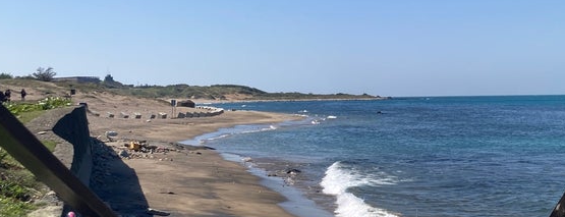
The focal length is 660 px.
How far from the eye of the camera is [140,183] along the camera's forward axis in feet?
52.6

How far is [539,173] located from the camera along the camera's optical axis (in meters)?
23.1

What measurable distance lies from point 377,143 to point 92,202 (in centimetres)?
3565

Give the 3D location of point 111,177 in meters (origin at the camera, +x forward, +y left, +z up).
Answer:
(15.77, 4.03, -1.63)

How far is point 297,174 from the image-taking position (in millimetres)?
21943

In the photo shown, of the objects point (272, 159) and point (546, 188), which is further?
point (272, 159)

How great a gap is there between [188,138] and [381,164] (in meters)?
14.6

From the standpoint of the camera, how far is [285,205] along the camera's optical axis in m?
15.7

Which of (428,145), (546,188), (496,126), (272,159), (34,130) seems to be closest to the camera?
(34,130)

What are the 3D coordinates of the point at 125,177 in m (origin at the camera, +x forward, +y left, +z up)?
(16.43, 3.85, -1.70)

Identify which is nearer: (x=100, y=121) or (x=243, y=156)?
(x=243, y=156)

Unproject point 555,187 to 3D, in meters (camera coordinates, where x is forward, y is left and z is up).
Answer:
(19.26, -7.97, -2.32)

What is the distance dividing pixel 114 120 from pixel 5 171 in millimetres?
36577

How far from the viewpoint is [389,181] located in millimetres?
20238

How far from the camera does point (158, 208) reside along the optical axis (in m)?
13.0

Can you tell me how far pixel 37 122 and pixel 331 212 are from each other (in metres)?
6.50

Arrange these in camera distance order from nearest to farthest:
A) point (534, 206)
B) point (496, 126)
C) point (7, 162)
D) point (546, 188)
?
point (7, 162), point (534, 206), point (546, 188), point (496, 126)

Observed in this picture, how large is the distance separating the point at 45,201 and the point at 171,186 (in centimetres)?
957

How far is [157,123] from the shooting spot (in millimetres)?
45065

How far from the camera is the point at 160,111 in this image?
61439 millimetres

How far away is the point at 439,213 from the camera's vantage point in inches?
591

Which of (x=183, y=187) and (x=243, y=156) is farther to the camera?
(x=243, y=156)

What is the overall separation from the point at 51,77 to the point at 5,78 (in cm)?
1477
